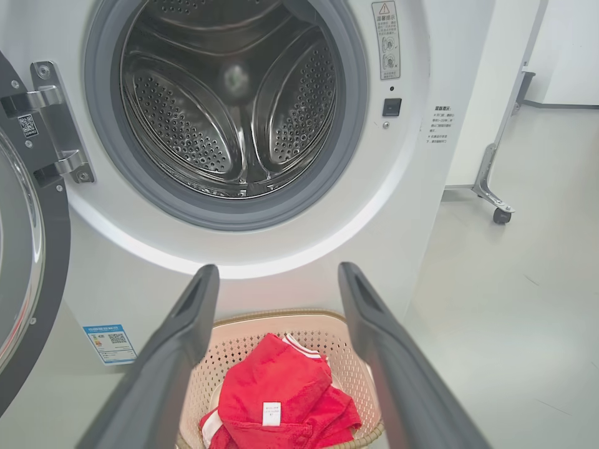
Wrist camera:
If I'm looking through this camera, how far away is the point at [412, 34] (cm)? 36.5 cm.
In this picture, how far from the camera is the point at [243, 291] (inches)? 20.7 in.
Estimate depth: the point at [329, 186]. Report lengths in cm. 46.7 cm.
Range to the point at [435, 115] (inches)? 16.6 in.
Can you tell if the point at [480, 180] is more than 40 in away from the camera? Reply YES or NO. YES.
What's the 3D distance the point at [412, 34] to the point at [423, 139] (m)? 0.130 m.
